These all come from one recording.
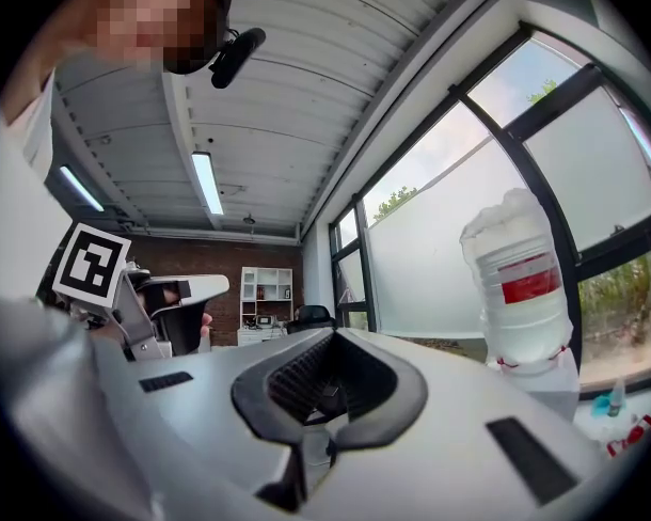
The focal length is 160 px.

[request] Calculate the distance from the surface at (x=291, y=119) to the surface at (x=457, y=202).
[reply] 1.64m.
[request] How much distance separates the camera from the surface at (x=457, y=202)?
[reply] 0.88m.
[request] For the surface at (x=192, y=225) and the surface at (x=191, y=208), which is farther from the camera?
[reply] The surface at (x=192, y=225).
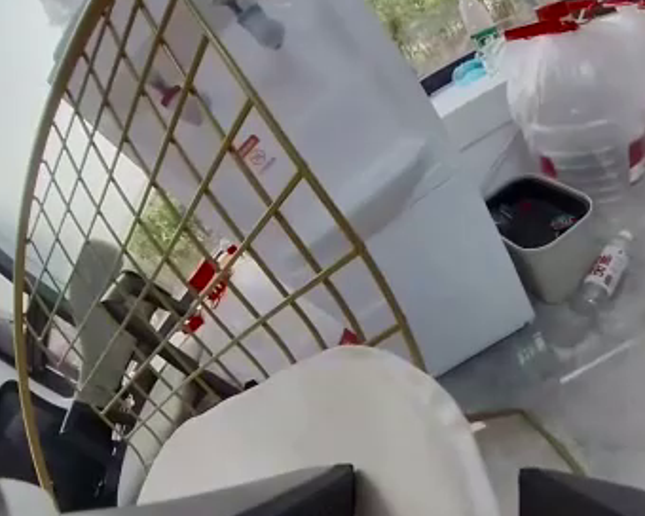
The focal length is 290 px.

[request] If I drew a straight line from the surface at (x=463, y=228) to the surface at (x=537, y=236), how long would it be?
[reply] 0.26m.
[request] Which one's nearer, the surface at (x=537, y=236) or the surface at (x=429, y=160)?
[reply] The surface at (x=429, y=160).
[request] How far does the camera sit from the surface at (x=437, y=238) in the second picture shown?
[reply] 0.40m.
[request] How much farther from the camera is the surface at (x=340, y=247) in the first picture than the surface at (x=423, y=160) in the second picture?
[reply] 2.31m.
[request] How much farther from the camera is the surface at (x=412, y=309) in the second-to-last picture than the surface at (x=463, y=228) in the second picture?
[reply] 0.89m.
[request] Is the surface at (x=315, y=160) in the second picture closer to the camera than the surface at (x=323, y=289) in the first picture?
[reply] Yes.
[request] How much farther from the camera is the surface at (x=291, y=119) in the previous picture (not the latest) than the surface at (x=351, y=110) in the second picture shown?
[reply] 0.91m.
